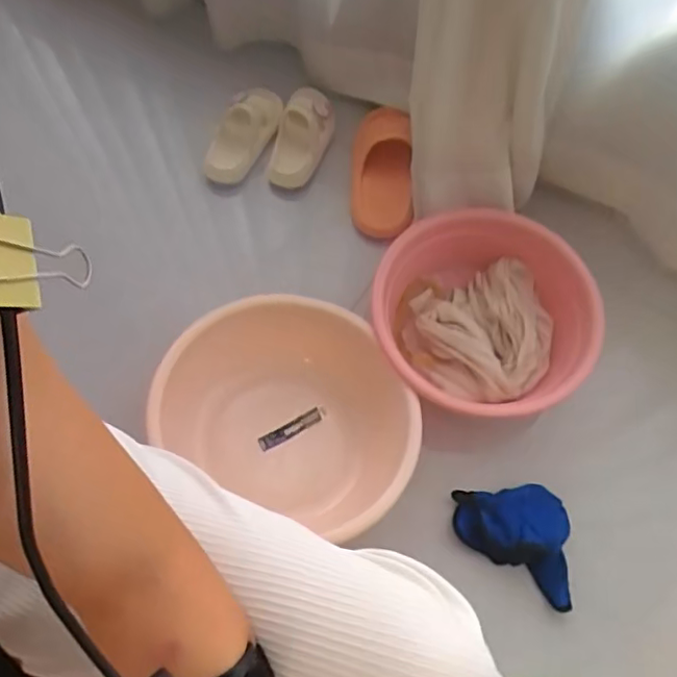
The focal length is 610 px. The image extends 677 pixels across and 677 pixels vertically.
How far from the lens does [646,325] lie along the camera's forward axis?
1.07 m

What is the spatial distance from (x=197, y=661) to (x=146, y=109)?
1363 mm

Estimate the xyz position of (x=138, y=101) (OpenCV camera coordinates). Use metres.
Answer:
(-0.466, -0.551, 1.421)

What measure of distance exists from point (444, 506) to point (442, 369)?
7.36 inches

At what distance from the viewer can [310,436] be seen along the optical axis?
832 millimetres

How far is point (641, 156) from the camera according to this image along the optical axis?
0.83m

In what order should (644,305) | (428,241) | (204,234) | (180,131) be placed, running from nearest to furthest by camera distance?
(428,241), (644,305), (180,131), (204,234)

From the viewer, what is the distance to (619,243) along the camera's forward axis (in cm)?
97.0

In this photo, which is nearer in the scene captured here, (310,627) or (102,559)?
(102,559)

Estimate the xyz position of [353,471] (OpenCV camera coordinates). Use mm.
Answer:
(20, 177, 816)

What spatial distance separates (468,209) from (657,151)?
259mm

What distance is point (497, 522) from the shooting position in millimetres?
775

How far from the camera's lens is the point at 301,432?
826 millimetres

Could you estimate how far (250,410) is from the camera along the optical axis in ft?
2.73

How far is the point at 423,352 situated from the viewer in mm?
867

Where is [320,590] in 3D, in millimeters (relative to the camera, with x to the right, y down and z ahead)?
(-11, 145, 353)

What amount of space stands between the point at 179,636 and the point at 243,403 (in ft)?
1.74

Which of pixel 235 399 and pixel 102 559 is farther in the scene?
pixel 235 399

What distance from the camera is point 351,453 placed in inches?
32.34

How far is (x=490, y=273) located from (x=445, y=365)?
0.16 meters

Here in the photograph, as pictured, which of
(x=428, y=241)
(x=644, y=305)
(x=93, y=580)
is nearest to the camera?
(x=93, y=580)

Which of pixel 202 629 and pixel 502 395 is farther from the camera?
pixel 502 395

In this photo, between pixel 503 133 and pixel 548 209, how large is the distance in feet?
0.72
